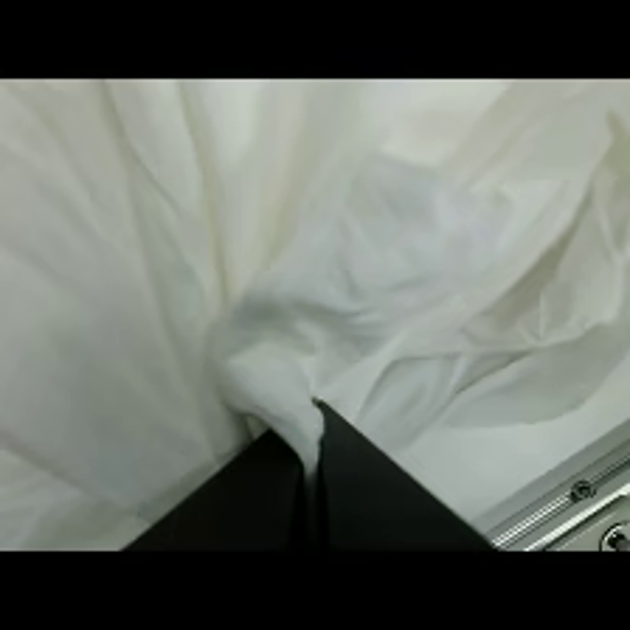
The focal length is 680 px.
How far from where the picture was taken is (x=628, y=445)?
312mm
